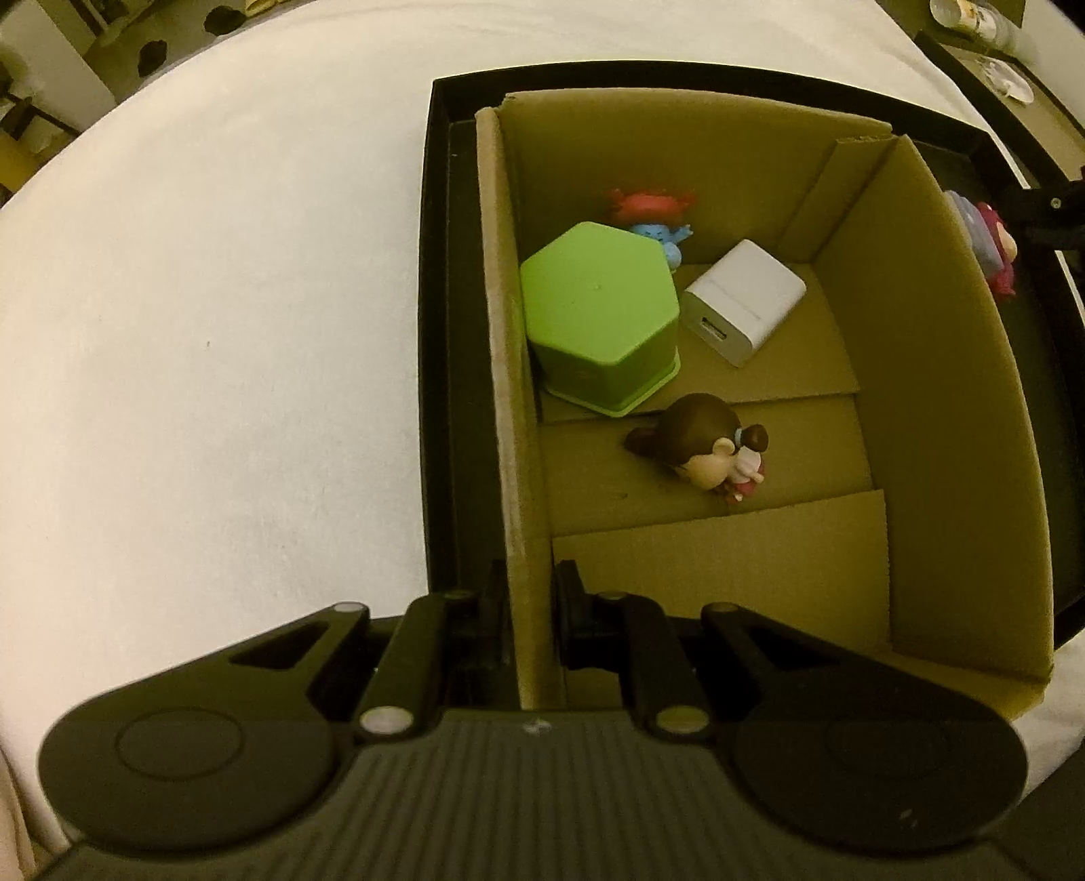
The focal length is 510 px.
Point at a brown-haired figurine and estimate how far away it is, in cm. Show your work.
Location: (706, 451)
Edges: (683, 479), (723, 401)
Size in the image = √((723 − 683)² + (479 − 401)²) = 88 px
Actual size ≈ 3.0 cm
Depth = focal length × actual size / size in the image = 510 × 3.0 / 88 = 17.4 cm
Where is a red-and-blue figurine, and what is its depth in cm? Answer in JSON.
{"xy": [652, 214], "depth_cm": 16.4}
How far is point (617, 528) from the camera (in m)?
0.186
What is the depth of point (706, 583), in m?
0.175
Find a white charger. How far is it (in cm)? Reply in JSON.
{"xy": [744, 300], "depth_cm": 18.1}
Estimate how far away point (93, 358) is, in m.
0.242
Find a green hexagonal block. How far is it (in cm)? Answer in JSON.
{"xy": [601, 316], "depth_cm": 14.4}
